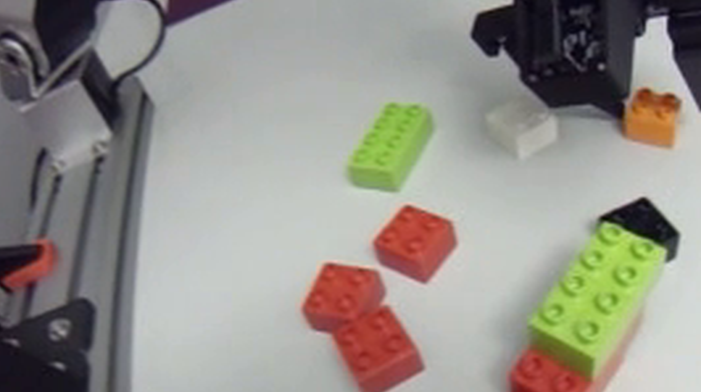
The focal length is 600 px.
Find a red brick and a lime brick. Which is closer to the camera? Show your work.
Red brick: pixel (415, 240), depth ≈ 30.6 cm
Lime brick: pixel (386, 156), depth ≈ 35.5 cm
Depths: 30.6 < 35.5
Closer to the camera: red brick
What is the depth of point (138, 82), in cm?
49.0
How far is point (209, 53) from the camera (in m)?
0.570
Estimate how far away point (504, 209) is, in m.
0.332
